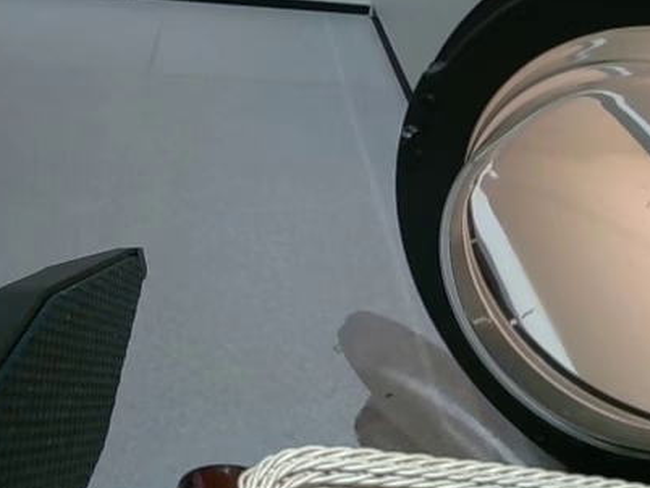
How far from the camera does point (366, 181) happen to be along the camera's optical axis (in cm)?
111.6

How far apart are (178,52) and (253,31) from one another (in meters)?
0.227

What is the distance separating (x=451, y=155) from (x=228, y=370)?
0.417m

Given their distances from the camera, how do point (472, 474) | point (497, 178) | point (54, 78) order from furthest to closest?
point (54, 78), point (497, 178), point (472, 474)

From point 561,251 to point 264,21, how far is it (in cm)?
134.6

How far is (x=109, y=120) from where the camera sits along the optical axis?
45.19 inches

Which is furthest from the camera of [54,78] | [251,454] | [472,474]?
[54,78]

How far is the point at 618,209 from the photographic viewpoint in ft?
1.269

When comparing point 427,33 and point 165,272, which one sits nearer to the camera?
point 165,272

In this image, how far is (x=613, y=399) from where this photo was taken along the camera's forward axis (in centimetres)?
39.8

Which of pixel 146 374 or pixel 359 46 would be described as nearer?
pixel 146 374

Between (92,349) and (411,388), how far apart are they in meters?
0.738

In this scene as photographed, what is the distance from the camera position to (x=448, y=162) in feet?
1.642

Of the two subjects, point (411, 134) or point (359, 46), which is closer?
point (411, 134)

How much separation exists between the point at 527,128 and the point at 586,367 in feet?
0.521

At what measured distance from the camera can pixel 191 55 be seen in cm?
139.0

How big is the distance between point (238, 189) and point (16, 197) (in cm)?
33.2

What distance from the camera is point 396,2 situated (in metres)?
1.482

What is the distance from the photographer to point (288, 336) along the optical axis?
0.830 metres

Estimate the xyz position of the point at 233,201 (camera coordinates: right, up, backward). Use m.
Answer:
(-0.146, 0.069, -1.023)

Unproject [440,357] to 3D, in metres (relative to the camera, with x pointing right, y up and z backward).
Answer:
(0.152, -0.150, -0.842)

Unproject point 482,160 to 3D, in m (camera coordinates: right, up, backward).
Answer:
(0.107, 0.056, -0.427)

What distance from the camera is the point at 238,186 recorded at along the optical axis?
1.056 m
